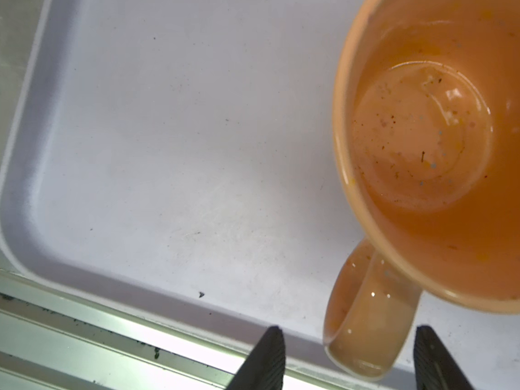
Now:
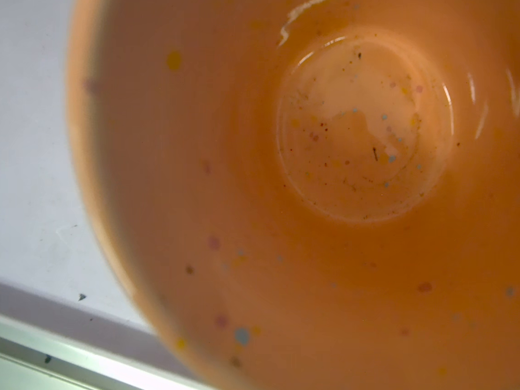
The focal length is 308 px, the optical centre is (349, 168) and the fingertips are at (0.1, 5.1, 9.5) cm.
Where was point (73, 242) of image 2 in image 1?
[196, 246]
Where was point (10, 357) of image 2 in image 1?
[125, 352]
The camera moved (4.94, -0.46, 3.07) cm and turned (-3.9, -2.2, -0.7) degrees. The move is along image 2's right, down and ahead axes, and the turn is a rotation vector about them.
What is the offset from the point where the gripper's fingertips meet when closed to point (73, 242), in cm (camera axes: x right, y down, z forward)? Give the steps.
In image 1: (196, 246)
Lens distortion: small
Without the rotation = (196, 246) rotated by (3.9, 2.2, 0.7) degrees = (212, 221)
Disparity in x = 212 − 73 = 139 px
Pixels from centre = 212 − 349 = -137 px
Depth = (focal length × move right − pixels from centre × move ahead) / disparity = (308 × 4.94 − (-137) × 3.07) / 139 = (1521.52 − (-420.59)) / 139 = 1942.11 / 139 = 14.0 cm
Right of the camera ≈ -12.6 cm
Down from the camera ≈ 3.1 cm
From the fingertips = (right, down, depth) − fingertips = (-12.6, 3.1, 14.0) − (0.1, 5.1, 9.5) = (-12.7, -2.0, 4.5) cm
Between the fingers? no
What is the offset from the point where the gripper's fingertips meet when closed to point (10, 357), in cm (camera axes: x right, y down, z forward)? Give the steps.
In image 1: (125, 352)
Lens distortion: small
Without the rotation = (125, 352) rotated by (3.9, 2.2, 0.7) degrees = (148, 318)
Disparity in x = 148 − 10 = 138 px
Pixels from centre = 148 − 349 = -201 px
Depth = (focal length × move right − pixels from centre × move ahead) / disparity = (308 × 4.94 − (-201) × 3.07) / 138 = (1521.52 − (-617.07)) / 138 = 2138.59 / 138 = 15.5 cm
Right of the camera ≈ -17.1 cm
Down from the camera ≈ 8.9 cm
From the fingertips = (right, down, depth) − fingertips = (-17.1, 8.9, 15.5) − (0.1, 5.1, 9.5) = (-17.2, 3.8, 6.0) cm
Between the fingers? no
